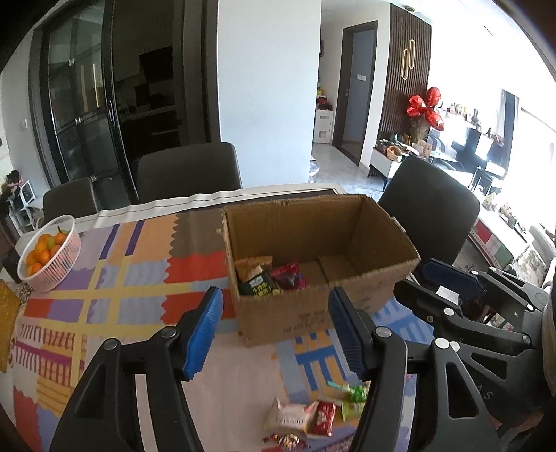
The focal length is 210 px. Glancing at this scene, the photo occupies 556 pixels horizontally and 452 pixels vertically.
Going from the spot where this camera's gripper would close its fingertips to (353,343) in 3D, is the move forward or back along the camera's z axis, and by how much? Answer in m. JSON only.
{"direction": "back", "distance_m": 0.055}

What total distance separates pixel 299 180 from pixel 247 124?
56.3cm

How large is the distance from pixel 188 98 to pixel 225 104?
13.04 inches

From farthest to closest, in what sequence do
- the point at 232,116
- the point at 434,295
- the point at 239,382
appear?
the point at 232,116
the point at 239,382
the point at 434,295

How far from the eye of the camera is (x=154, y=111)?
236.7cm

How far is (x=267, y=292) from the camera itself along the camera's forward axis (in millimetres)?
299

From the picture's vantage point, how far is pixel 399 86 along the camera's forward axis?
1653 mm

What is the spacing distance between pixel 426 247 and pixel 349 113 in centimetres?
315.6

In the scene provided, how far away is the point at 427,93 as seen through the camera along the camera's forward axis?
1.668 meters

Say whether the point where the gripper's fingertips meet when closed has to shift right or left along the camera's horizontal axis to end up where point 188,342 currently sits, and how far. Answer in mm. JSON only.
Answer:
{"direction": "left", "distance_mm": 34}

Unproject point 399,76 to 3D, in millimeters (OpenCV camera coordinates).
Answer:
(1385, -1783, 1565)

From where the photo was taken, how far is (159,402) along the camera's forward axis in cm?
4.2

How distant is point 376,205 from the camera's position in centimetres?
30.6

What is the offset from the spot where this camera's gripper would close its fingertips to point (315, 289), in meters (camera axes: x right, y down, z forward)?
(0.038, 0.016, 0.065)

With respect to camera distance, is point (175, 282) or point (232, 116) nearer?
point (175, 282)

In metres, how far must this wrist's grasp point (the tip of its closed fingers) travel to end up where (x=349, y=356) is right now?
0.064

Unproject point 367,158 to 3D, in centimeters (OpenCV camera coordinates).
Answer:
(116.9, -98.8, 239.4)

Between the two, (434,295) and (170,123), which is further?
(170,123)

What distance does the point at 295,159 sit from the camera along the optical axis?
1.395 metres

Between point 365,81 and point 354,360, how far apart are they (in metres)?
3.783

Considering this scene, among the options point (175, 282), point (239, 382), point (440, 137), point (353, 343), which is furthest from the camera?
point (440, 137)

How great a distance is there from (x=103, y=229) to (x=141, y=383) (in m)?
0.463

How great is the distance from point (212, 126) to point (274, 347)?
123.3 cm

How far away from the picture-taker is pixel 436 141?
241.3cm

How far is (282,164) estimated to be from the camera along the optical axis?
1404 mm

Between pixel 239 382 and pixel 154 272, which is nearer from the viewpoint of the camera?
pixel 239 382

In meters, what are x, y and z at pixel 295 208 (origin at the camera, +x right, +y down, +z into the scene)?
(0.030, -0.041, 0.310)
